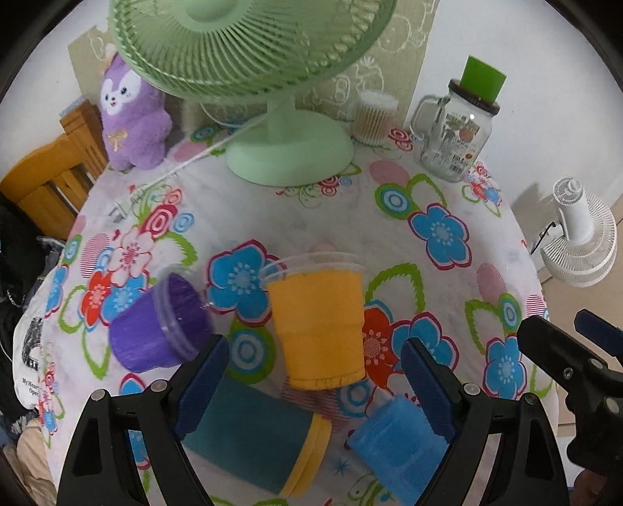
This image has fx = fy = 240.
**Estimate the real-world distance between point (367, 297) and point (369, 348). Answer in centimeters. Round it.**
I'd say 5 centimeters.

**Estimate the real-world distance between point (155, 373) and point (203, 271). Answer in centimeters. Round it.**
I'd say 11 centimeters.

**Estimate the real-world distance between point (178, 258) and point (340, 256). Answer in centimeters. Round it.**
I'd say 16 centimeters.

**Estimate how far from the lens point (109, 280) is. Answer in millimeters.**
Point (109, 280) sits about 200 millimeters away.

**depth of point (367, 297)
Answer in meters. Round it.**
It's 0.21 meters away.

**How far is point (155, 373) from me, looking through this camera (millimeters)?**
Roughly 166 millimeters from the viewpoint.

